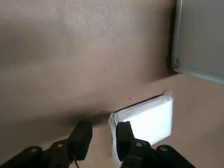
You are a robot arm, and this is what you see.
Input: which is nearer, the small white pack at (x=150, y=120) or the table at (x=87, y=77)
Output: the table
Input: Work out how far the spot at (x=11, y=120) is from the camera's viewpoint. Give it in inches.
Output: 5.3 inches
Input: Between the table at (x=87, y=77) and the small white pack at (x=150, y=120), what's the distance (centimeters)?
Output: 11.3 centimeters
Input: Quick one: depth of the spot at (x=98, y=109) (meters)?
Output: 0.179 meters
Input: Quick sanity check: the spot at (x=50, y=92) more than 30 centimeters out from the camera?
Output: no
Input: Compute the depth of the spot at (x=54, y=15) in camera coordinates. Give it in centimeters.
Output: 12.2 centimeters
